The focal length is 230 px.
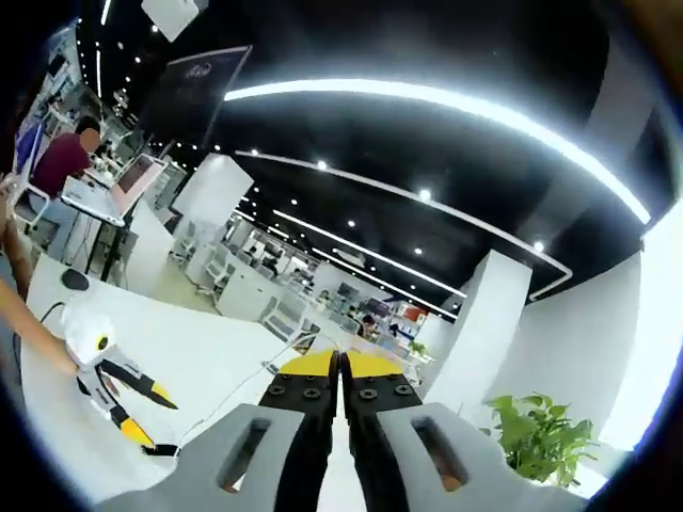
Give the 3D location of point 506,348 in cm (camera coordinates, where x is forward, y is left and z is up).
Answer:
(209.8, -210.1, -118.8)

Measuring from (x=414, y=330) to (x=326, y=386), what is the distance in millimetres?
4432

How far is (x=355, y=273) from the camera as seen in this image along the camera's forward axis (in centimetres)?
439.7

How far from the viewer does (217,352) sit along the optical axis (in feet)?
1.990

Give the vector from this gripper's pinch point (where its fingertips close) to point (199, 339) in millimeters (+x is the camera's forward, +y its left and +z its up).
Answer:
(469, 473, -224)

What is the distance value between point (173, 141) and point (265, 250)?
369.8 cm

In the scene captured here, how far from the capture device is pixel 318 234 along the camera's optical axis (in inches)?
177.38

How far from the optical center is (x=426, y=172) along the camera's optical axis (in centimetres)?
245.7

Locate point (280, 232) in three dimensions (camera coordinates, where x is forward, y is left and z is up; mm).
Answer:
(4583, 1247, 467)

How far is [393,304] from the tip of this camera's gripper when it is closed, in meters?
4.302

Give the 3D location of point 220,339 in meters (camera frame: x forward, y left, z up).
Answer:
(0.717, 0.447, -0.319)

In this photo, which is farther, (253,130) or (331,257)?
(331,257)

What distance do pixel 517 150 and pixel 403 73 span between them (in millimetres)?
1286

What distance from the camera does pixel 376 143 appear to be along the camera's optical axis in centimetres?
247.8

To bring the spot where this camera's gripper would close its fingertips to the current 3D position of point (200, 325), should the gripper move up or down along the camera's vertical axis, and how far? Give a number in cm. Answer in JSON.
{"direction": "down", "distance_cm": 21.3}

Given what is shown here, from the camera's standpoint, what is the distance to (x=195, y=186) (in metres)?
3.990

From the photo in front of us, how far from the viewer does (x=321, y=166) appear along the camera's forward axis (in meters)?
3.287

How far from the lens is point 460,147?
190.2cm

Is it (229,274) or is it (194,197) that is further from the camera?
(194,197)

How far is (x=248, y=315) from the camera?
2715mm

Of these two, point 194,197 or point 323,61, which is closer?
point 323,61

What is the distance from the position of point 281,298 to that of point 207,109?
7.895 feet

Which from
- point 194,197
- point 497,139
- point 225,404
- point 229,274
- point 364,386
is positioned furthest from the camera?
point 194,197

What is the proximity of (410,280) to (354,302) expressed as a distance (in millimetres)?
1207

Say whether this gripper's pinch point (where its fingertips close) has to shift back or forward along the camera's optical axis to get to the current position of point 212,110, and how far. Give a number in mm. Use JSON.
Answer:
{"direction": "forward", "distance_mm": 353}

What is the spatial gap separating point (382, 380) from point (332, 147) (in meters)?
3.220

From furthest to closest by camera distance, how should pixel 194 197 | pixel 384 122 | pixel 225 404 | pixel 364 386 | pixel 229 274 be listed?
pixel 194 197, pixel 229 274, pixel 384 122, pixel 225 404, pixel 364 386
